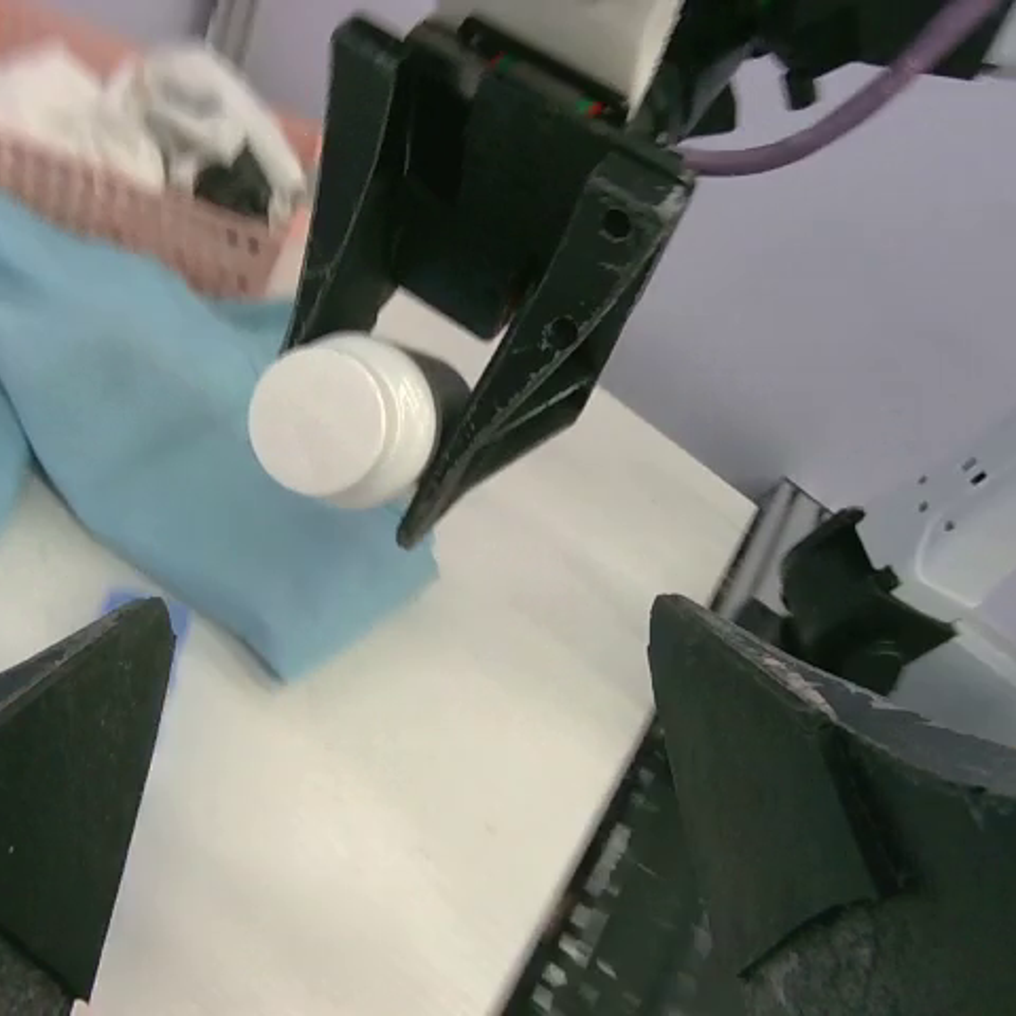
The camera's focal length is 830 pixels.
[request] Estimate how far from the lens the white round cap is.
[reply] 0.208 m
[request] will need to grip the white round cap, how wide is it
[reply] 0.050 m
